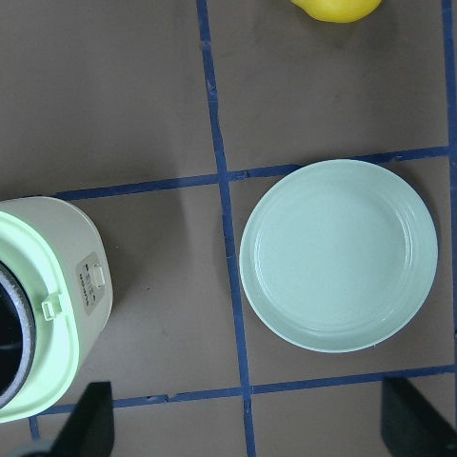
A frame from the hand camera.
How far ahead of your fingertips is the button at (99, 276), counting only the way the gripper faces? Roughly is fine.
23 cm

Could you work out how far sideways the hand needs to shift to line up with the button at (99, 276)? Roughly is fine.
left 11 cm

